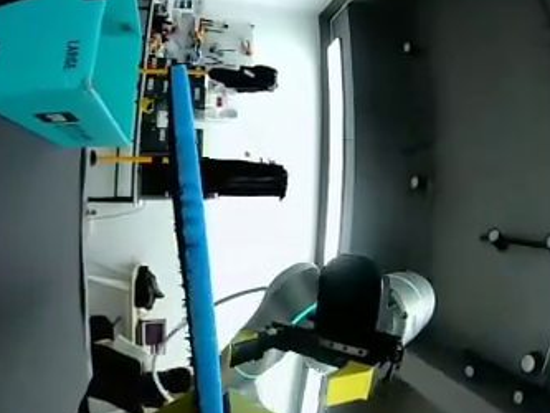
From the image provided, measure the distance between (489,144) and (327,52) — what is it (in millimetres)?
1859

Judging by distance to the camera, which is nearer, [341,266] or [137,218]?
[341,266]

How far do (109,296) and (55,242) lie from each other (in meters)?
2.465

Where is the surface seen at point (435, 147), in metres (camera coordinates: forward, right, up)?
(3.065, 1.536, 0.594)

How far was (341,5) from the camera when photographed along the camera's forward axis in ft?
11.126

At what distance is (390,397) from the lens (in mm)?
3197

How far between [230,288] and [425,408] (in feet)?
7.408

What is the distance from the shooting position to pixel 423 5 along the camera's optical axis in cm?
302.0

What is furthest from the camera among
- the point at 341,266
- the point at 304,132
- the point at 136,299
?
the point at 304,132

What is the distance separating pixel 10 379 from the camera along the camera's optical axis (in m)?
0.365

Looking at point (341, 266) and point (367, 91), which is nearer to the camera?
point (341, 266)

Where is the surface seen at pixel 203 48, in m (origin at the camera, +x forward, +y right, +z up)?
(3.216, -0.647, 1.609)

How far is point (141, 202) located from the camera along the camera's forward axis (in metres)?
2.962

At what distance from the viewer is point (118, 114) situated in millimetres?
689

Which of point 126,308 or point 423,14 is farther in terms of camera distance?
point 423,14

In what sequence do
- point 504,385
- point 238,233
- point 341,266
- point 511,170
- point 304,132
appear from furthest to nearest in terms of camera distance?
point 304,132 > point 238,233 > point 511,170 > point 504,385 > point 341,266

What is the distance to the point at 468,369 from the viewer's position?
6.847 ft

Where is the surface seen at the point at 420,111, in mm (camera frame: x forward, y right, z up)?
(3254, 1491, 991)

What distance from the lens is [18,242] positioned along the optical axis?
444 mm

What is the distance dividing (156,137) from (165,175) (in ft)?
1.305

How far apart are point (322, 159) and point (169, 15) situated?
2.093 meters

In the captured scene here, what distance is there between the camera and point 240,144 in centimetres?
332.1

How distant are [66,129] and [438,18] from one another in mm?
3561
